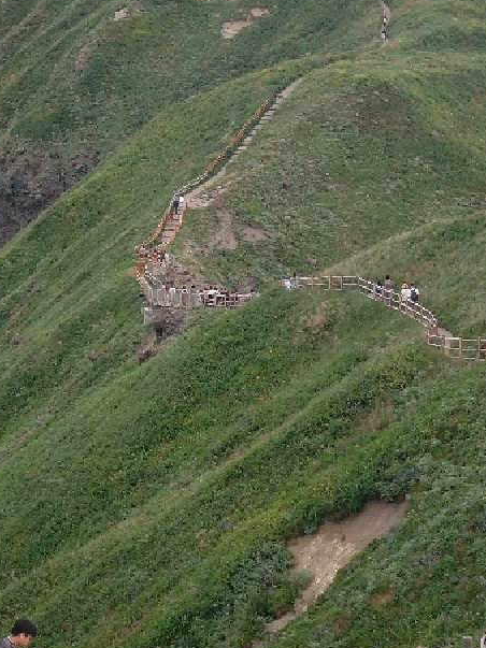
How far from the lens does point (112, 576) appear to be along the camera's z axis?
35.2 metres

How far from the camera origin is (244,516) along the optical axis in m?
34.2

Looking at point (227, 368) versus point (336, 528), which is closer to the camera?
point (336, 528)

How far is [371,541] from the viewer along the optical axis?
2998cm

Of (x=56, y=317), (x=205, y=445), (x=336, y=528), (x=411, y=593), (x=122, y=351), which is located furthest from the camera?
(x=56, y=317)

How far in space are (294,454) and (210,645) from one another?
7.34 m

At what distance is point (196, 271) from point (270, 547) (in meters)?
27.2

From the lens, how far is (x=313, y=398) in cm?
3922

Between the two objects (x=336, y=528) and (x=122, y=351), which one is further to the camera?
(x=122, y=351)

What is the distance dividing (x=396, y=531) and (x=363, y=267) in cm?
2187

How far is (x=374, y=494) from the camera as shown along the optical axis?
31.5 metres

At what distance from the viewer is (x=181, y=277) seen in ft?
185

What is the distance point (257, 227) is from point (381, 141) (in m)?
11.6

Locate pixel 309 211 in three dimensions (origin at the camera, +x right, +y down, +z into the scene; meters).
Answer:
(3.03, -5.17, 64.56)

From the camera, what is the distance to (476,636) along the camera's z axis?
22668 mm

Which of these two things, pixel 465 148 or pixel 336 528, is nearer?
pixel 336 528

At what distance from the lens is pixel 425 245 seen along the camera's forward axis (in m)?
50.6

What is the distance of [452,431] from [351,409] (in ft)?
15.5

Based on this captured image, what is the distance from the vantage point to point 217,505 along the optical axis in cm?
3530

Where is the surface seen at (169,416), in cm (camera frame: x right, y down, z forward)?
(-224, 281, 4316)

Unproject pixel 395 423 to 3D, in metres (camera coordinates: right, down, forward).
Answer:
(3.68, 2.41, 34.24)

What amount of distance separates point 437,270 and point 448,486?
19231 mm

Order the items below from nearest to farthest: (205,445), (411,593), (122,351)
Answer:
1. (411,593)
2. (205,445)
3. (122,351)
